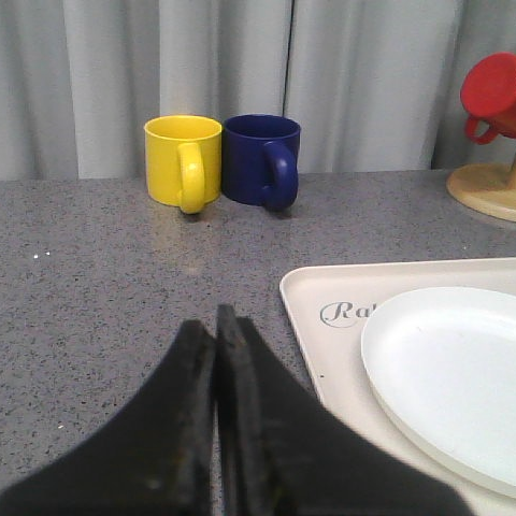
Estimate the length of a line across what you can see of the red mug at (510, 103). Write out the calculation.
Real span ≈ 8.6 cm
Endpoints: (504, 53), (515, 137)
Span in pixels = sqrt((515 - 504)^2 + (137 - 53)^2) = 85 px
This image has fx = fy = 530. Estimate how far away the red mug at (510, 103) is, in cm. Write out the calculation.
Distance = focal length * real span / span in pixels = 530 * 8.6 / 85 = 53.6 cm
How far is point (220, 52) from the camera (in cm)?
61.8
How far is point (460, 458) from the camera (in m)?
0.294
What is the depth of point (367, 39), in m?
0.621
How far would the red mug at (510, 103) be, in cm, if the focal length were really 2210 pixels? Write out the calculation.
Distance = focal length * real span / span in pixels = 2210 * 8.6 / 85 = 223.6 cm
